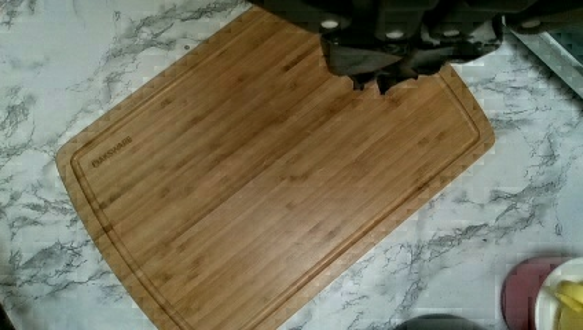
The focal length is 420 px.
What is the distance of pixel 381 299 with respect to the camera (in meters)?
0.439

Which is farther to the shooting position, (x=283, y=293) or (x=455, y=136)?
(x=455, y=136)

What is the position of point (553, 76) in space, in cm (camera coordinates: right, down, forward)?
(29.3, -9.7, 48.8)

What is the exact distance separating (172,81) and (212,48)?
5.9cm

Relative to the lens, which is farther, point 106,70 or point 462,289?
point 106,70

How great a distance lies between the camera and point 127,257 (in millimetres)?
442

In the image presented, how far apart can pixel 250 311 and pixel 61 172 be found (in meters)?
0.255

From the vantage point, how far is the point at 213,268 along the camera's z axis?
0.438 m

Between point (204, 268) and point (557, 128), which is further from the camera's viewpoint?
point (557, 128)

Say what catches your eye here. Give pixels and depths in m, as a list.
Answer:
- wooden cutting board (275, 179): 0.455 m

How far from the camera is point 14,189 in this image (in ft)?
1.532

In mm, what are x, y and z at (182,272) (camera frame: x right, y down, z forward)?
(-119, 116, 438)

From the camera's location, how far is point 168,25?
510mm

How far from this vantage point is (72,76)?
1.629ft

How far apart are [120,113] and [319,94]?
0.735 feet

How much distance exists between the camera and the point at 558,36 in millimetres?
464

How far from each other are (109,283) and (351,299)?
0.826ft

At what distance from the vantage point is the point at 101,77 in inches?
19.58
